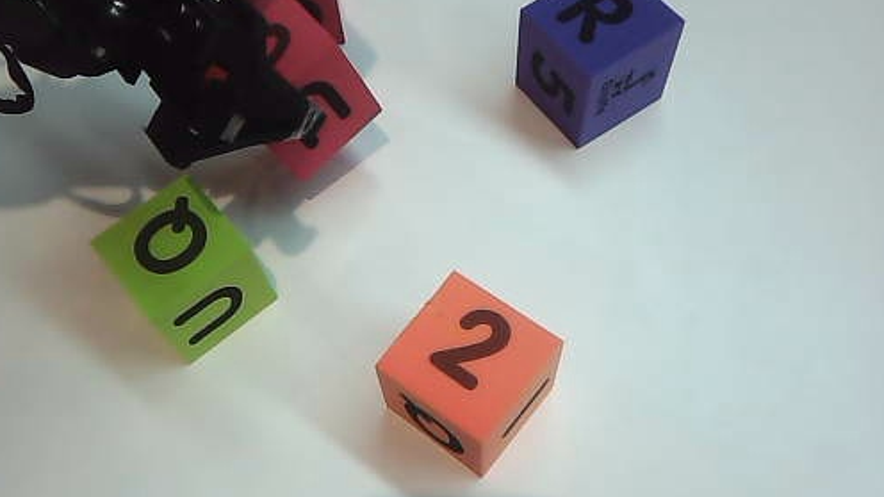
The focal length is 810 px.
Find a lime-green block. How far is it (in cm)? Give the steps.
Position in the image: (191, 271)
Edge pixels: (141, 207), (235, 328)
Apparent size = √((235 − 141)² + (328 − 207)²) = 153 px
True size ≈ 6.7 cm
Distance from the camera = focal length × true size ÷ apparent size = 810 × 6.7 ÷ 153 = 35.5 cm
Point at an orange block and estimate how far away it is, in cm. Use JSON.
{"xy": [467, 371], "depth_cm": 29.9}
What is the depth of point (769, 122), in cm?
38.3
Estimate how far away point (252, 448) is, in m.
0.350
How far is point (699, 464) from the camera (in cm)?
32.3
